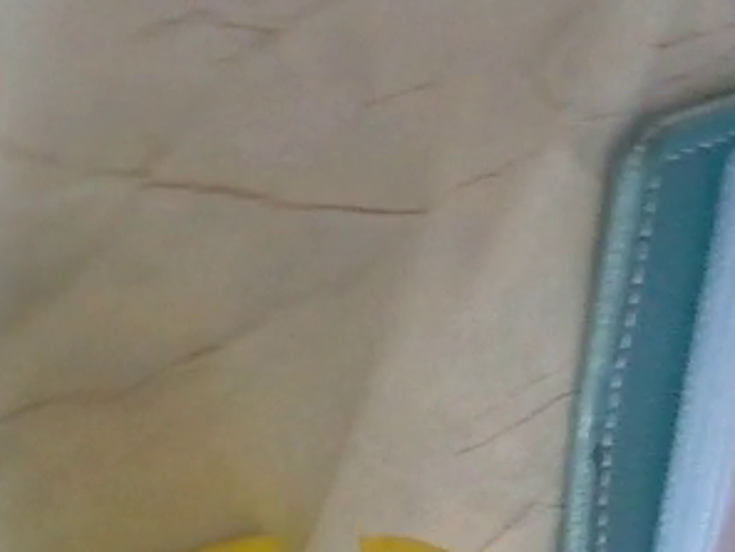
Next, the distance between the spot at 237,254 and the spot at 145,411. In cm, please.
1.4 centimetres
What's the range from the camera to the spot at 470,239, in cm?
9.7 centimetres
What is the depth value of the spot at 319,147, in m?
0.079 metres
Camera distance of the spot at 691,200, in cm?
11.1 centimetres
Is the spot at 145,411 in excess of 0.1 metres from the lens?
nope
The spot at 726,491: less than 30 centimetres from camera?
yep
